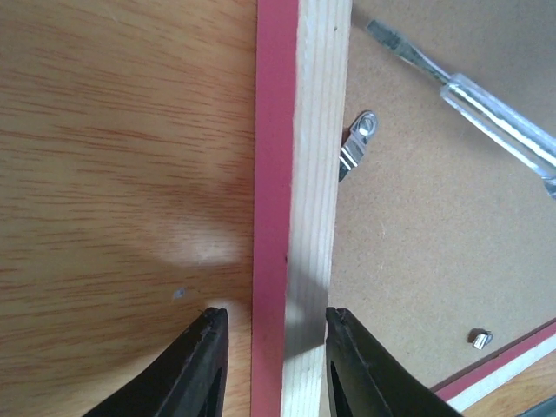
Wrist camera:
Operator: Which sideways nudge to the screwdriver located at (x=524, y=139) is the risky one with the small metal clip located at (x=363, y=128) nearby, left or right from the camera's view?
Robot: left
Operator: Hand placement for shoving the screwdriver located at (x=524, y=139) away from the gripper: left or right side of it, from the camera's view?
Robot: left
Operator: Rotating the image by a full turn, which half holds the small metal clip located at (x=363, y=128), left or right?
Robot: right
